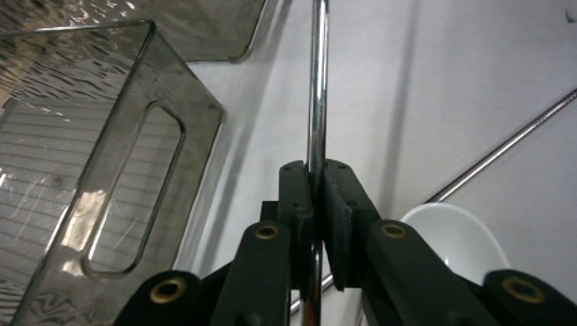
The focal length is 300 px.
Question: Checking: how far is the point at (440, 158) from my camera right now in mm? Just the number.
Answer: 152

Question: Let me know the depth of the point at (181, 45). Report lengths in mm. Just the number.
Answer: 218

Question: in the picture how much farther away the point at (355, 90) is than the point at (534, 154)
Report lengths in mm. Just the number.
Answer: 43

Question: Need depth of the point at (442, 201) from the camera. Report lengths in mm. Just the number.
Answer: 144

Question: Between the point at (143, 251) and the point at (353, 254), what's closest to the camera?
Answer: point at (353, 254)

